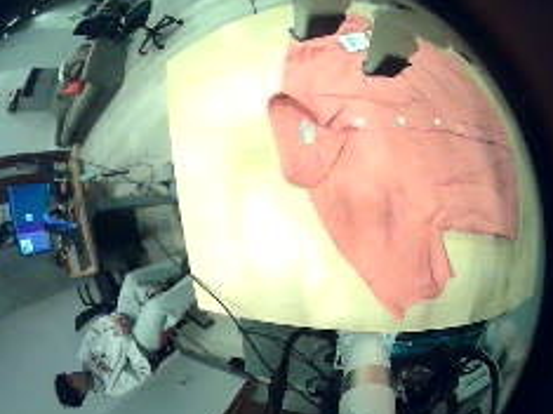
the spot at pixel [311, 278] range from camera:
315 mm
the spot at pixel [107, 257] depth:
1237 mm
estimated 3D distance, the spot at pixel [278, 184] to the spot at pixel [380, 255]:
215 mm
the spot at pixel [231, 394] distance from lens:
921 mm
